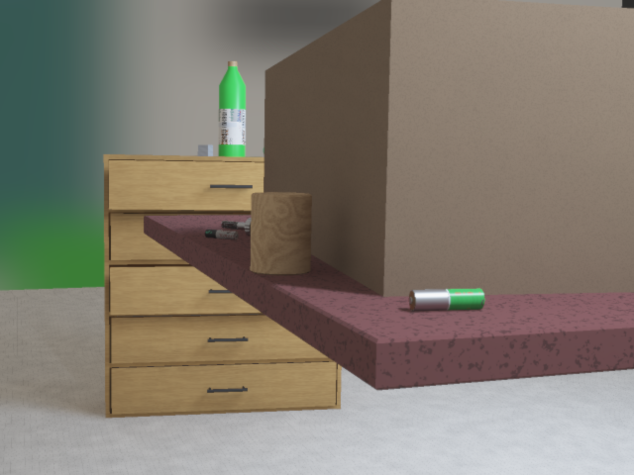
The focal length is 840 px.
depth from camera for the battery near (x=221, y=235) ~101.1 cm
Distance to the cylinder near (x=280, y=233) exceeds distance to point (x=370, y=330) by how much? ~21.2 cm
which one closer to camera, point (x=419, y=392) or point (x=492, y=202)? point (x=492, y=202)
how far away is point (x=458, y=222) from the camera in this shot ~63.2 cm
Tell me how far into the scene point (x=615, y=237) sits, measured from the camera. ~66.1 cm
